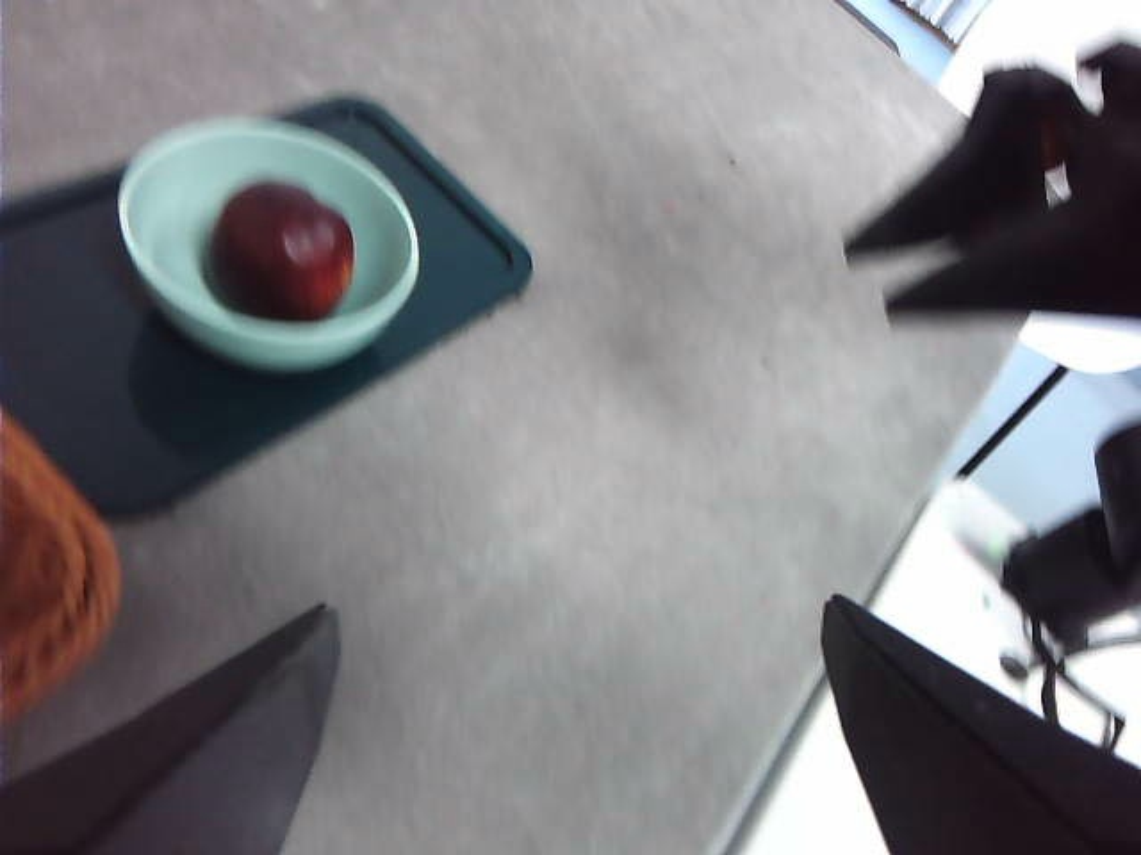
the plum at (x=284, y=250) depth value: 35.1 centimeters
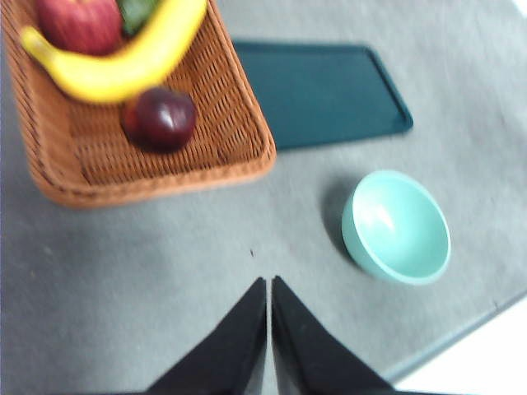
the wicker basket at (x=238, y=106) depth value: 36.8 centimeters
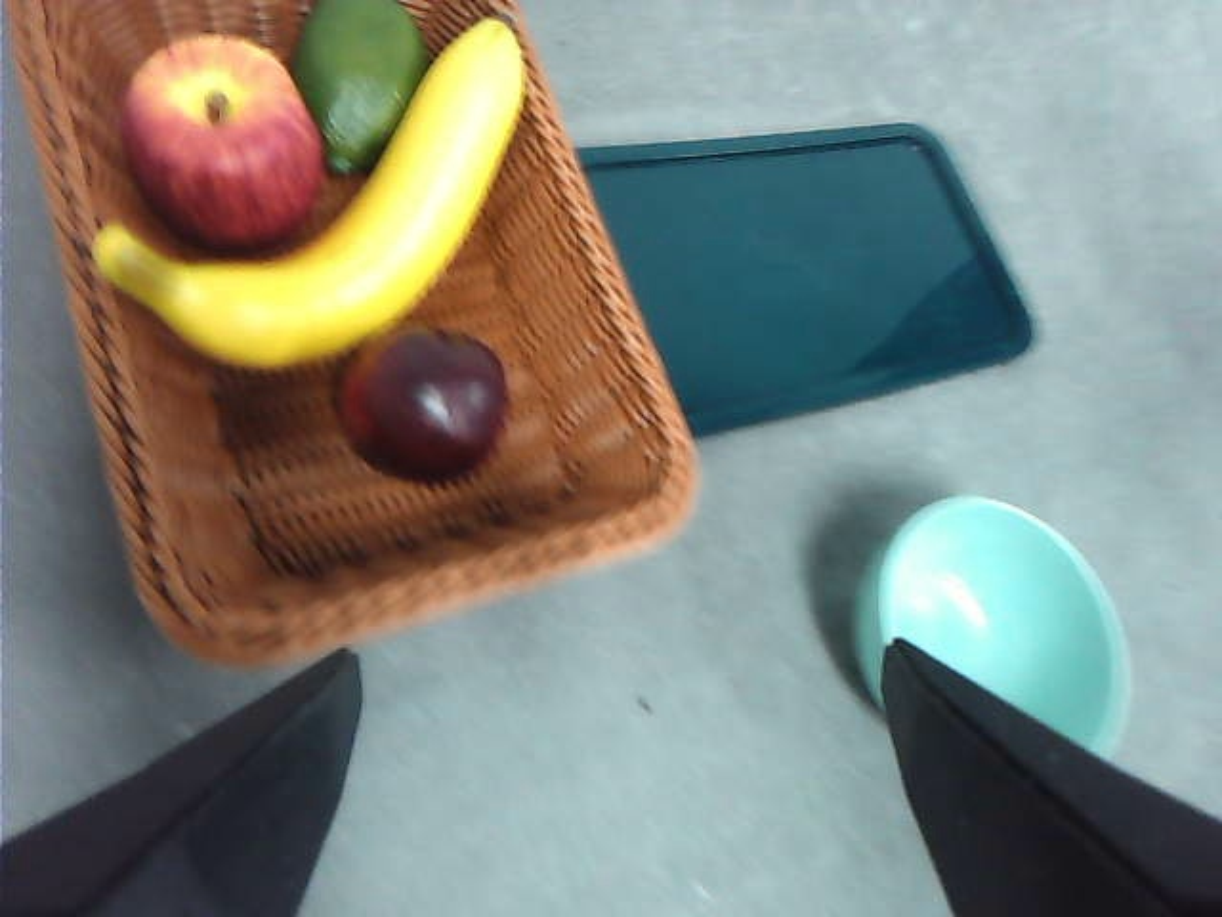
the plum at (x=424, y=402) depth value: 30.2 centimeters
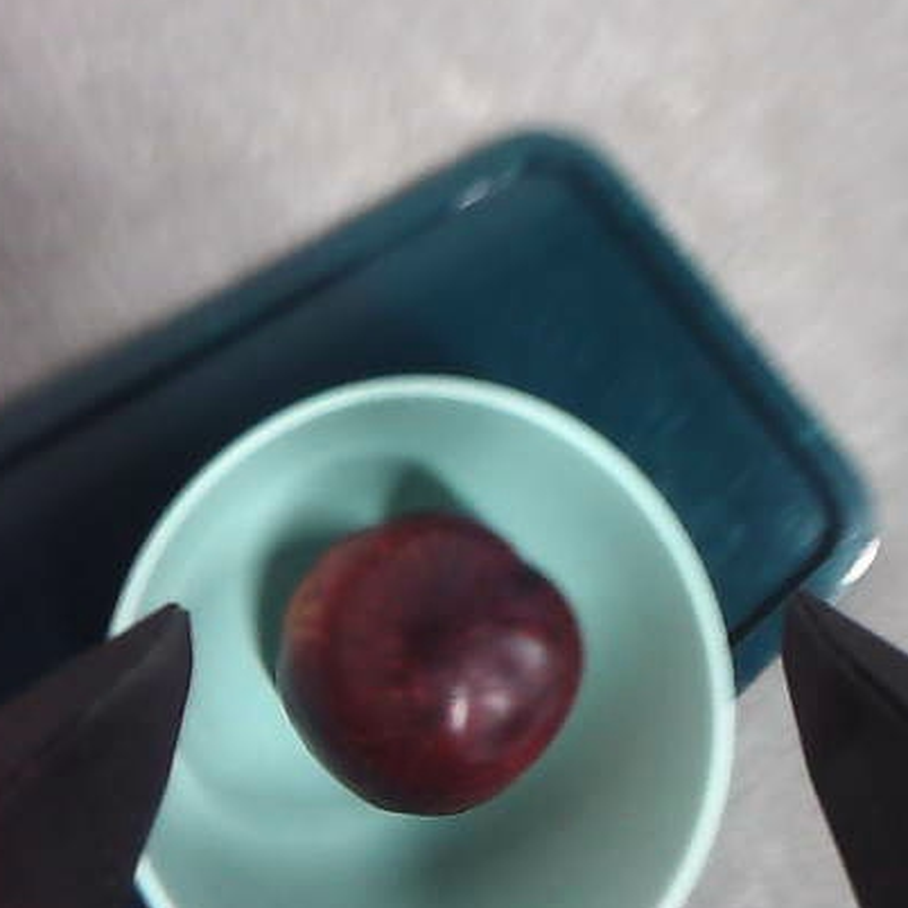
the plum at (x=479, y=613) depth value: 20.0 centimeters
